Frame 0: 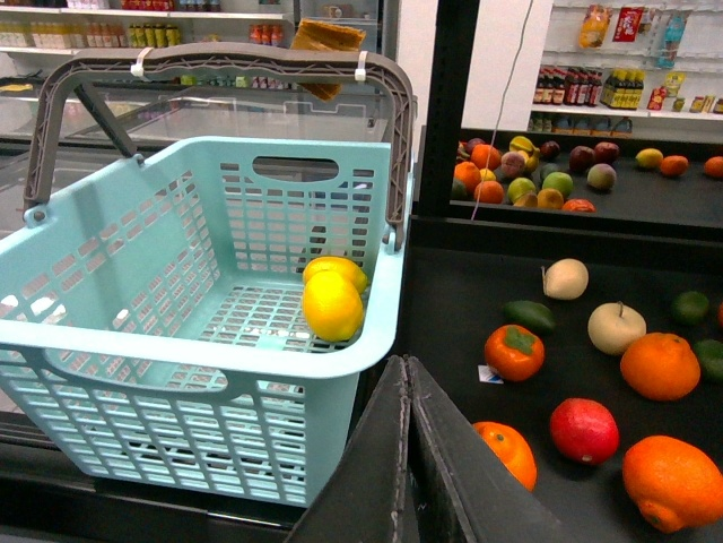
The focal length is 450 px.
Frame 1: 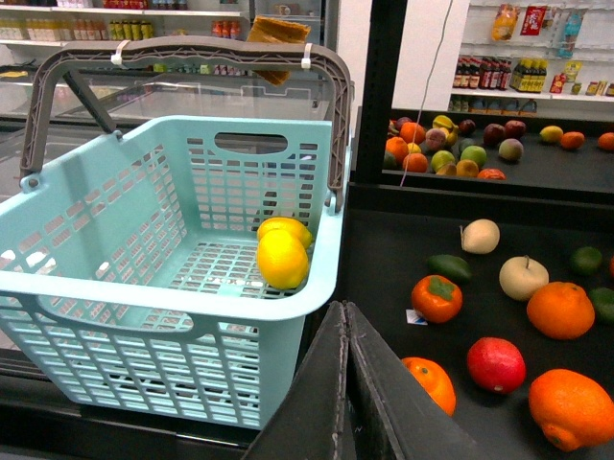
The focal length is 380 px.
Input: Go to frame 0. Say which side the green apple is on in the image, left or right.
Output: right
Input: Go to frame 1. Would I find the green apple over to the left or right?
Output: right
